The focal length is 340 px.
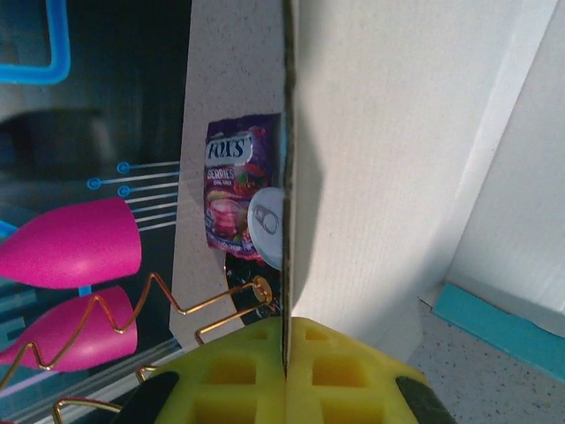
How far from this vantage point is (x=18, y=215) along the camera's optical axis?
421 millimetres

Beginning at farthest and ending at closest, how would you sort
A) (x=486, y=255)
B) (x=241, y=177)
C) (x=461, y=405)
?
1. (x=241, y=177)
2. (x=461, y=405)
3. (x=486, y=255)

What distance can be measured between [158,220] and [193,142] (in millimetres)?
153

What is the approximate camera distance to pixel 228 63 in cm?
40.3

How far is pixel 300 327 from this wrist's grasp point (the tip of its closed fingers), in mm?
12

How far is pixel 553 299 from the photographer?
0.216 meters

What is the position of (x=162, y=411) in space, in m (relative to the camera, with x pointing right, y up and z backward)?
(-0.019, -0.031, -0.053)

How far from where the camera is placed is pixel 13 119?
0.374 meters

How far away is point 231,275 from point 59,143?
267 millimetres

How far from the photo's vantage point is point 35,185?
0.419 m

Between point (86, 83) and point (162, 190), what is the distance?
0.186 metres

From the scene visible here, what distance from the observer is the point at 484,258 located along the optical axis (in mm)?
241

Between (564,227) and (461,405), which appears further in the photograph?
(461,405)

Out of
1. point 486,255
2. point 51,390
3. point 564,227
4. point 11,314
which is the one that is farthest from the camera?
point 51,390

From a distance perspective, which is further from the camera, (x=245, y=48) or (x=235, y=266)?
(x=235, y=266)

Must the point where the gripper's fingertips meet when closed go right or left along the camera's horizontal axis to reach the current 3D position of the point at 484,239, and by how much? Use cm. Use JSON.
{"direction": "right", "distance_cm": 14.0}

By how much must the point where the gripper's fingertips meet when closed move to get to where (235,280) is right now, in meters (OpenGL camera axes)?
(-0.063, -0.055, -0.355)

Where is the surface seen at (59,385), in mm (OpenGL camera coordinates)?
(-389, -303, -593)

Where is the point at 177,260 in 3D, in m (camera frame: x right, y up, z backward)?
(-0.187, -0.087, -0.613)

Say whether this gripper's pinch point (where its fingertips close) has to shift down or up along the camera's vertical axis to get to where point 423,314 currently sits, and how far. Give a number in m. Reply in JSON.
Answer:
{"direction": "down", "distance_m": 0.050}

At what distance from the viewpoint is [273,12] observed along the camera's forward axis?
1.106 ft

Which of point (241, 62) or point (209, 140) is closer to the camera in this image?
point (241, 62)

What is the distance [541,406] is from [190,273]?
489 mm

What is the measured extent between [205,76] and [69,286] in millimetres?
292

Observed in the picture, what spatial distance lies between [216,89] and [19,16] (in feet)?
0.671

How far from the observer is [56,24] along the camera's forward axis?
0.361m

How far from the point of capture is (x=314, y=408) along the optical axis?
0.178 ft
